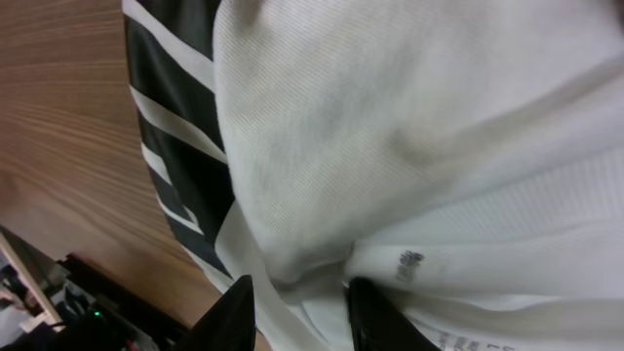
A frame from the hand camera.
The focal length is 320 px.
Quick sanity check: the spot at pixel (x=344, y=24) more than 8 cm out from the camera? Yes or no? no
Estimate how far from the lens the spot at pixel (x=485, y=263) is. 7.0 cm
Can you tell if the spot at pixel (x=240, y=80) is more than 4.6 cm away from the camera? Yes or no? yes
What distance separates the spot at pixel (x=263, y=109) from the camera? 6.7 cm
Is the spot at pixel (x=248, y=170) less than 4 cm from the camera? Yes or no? no
